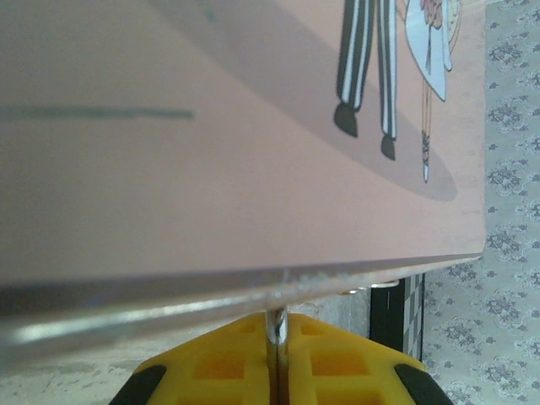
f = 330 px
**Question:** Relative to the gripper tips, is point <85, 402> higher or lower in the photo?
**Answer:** lower

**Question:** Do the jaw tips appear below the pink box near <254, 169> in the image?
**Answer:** yes

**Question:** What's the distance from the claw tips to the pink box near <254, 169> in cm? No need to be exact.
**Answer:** 7

